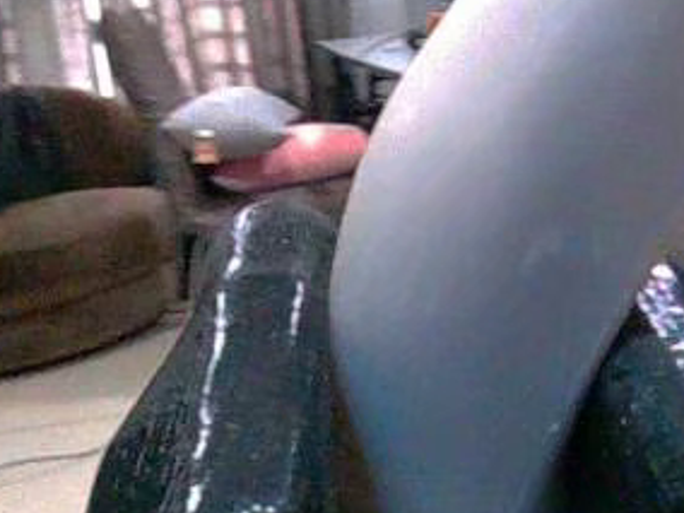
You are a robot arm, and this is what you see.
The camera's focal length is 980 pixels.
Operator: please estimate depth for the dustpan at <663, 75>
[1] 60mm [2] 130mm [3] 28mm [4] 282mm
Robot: [1]
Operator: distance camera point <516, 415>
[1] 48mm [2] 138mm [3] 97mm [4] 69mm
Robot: [4]
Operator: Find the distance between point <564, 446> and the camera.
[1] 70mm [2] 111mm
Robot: [1]
